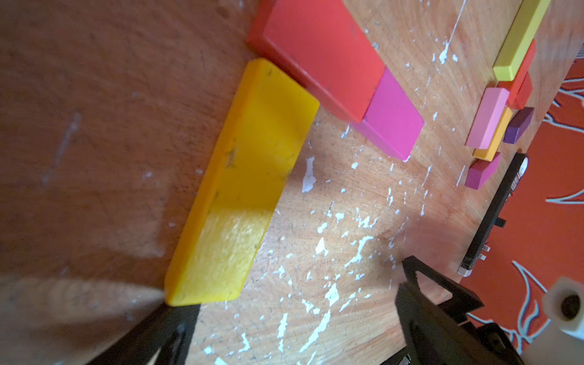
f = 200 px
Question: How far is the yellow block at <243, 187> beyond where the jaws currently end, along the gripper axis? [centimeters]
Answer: 0.5 centimetres ahead.

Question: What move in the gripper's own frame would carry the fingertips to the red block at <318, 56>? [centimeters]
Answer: Looks like 0.9 centimetres to the right, 9.1 centimetres up and 2.6 centimetres forward.

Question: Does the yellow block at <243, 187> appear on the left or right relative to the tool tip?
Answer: Easy: left.

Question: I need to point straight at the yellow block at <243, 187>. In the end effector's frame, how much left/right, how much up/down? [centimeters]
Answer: In the gripper's frame, pointing the fingers straight at the yellow block at <243, 187> calls for a shift of 2.0 centimetres to the left and 5.0 centimetres up.

